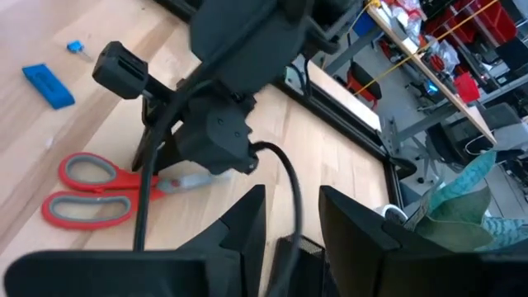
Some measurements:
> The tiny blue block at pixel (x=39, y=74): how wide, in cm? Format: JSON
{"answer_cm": 2.1}
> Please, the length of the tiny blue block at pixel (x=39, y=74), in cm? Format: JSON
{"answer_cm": 4.9}
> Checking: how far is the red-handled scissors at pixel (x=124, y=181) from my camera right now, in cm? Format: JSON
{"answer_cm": 26.4}
